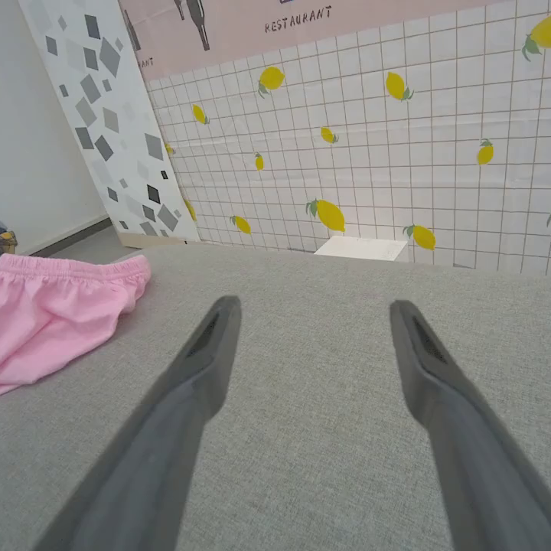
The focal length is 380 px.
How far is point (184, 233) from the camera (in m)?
1.427
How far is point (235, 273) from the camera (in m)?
0.478
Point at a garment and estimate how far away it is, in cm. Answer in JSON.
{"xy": [40, 321], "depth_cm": 35.9}
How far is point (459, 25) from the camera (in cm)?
67.4
